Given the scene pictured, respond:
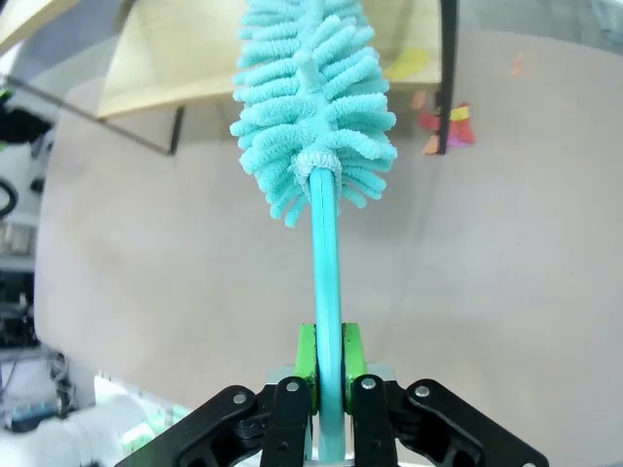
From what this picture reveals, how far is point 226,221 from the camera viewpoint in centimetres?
47.7

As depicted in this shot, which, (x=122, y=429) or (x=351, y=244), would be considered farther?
(x=122, y=429)

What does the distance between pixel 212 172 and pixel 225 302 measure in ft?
0.611

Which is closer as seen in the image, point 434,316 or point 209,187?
point 434,316

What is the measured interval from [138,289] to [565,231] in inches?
24.20

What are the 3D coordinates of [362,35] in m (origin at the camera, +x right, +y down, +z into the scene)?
(0.025, -0.097, 0.145)

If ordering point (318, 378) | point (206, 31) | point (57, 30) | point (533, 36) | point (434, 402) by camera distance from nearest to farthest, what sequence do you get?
point (434, 402)
point (318, 378)
point (206, 31)
point (533, 36)
point (57, 30)

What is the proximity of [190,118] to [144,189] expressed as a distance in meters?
0.138

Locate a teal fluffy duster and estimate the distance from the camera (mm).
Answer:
(313,82), 139 mm

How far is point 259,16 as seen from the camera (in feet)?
0.522

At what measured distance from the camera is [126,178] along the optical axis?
0.544 m

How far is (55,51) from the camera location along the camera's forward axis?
6.901 ft

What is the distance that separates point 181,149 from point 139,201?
113mm

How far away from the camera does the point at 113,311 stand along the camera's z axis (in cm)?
53.1

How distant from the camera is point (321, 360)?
122 millimetres

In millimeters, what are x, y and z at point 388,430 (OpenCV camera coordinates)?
(21, 51, 84)

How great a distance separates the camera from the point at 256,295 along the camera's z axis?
45.4 cm

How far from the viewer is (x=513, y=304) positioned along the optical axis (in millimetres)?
360
